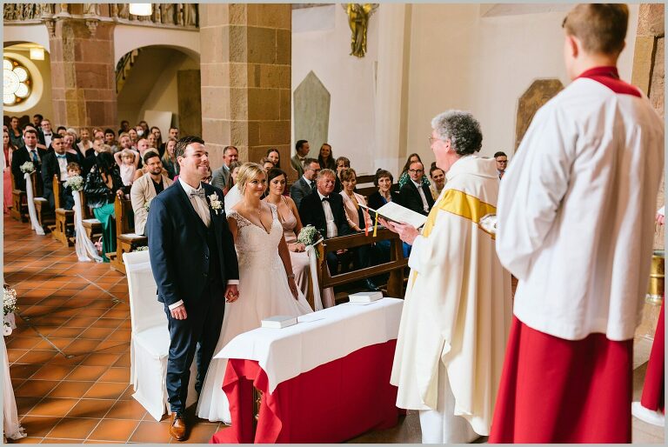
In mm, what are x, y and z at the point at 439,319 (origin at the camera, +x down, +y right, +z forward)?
(446, 491, 2945)

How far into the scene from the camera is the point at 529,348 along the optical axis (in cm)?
207

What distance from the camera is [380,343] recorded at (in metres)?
3.65

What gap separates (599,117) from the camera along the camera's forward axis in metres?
1.86

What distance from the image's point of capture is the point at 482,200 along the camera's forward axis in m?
2.96

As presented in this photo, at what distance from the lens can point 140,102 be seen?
20047mm

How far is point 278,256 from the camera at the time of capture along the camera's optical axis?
4.46 m

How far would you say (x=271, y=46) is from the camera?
7.76 metres

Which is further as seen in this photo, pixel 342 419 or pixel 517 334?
pixel 342 419

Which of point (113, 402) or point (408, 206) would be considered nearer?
point (113, 402)

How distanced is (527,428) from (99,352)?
400cm

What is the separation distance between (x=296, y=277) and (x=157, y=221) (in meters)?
2.18

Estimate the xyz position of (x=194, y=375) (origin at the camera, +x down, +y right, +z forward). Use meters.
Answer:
(1.00, -0.92, 4.19)

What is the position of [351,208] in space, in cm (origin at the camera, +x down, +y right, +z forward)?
(-16, 19, 685)

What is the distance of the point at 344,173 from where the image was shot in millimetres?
6801

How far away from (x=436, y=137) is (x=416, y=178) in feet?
14.8

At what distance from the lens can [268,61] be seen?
7.76 m

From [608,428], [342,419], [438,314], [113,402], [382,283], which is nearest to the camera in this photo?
[608,428]

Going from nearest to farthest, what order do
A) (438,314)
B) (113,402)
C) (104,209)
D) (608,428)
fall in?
1. (608,428)
2. (438,314)
3. (113,402)
4. (104,209)

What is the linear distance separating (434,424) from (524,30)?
8.06 metres

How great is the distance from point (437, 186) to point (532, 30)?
3.35m

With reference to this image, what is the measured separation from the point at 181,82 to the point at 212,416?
16.4 metres
